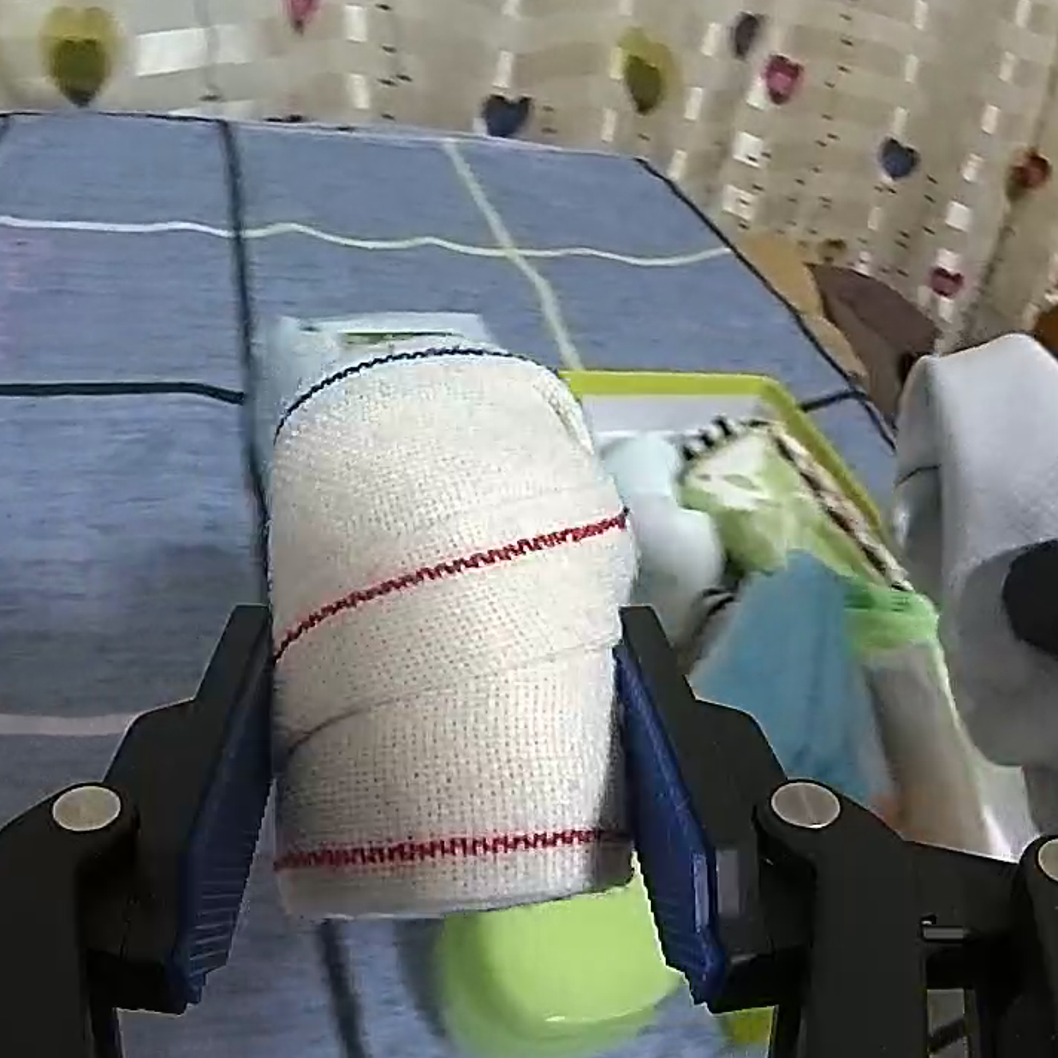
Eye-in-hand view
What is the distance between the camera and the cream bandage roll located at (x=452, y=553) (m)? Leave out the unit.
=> 0.102
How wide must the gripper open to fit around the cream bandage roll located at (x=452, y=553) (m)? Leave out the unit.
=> 0.040
